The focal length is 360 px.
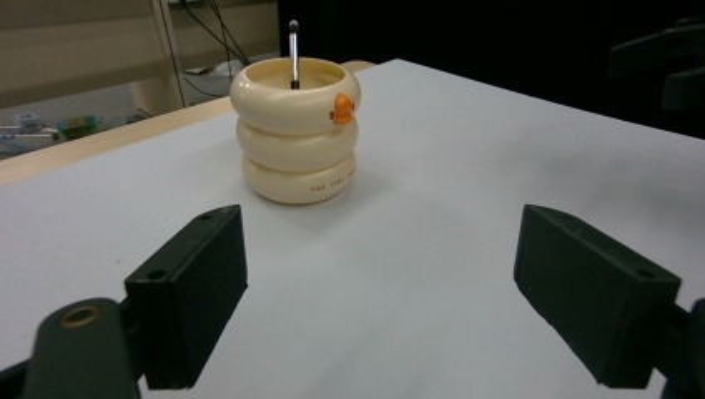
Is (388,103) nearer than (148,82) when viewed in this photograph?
Yes

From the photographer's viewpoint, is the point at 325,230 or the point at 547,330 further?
the point at 325,230

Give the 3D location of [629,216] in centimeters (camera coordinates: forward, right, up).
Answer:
(32.4, 25.0, -1.5)

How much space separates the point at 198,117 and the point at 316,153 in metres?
0.289

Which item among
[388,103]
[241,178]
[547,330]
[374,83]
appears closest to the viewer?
[547,330]

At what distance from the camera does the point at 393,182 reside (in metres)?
0.347

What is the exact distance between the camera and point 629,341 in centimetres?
6.8

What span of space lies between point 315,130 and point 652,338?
0.229 metres

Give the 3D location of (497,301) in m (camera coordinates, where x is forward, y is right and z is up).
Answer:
(0.241, 0.097, -0.068)

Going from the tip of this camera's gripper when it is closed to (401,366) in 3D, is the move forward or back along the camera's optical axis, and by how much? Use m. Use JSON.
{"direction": "forward", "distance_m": 0.086}

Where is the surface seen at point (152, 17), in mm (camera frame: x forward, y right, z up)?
(1403, -786, 716)

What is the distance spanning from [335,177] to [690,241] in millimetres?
303

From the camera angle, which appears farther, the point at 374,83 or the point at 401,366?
the point at 374,83

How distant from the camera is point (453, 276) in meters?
0.256

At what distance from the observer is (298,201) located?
0.299m

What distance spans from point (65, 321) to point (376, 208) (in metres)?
0.262

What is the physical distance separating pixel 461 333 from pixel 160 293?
0.196 meters

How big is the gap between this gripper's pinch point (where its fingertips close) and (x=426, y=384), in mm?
125

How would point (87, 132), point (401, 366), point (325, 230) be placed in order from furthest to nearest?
point (87, 132)
point (325, 230)
point (401, 366)

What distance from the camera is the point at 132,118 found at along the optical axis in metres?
1.859

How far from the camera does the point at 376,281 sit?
24.8cm

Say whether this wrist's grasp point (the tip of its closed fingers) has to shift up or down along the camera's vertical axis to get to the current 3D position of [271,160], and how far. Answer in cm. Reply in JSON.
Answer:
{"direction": "up", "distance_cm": 3.8}

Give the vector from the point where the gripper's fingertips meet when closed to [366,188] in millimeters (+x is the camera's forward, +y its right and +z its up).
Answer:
(221, 3, 18)

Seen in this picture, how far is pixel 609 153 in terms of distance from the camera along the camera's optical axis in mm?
418

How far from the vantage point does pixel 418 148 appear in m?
0.403

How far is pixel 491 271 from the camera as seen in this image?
26.2cm

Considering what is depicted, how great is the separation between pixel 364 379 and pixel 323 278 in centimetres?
7.4
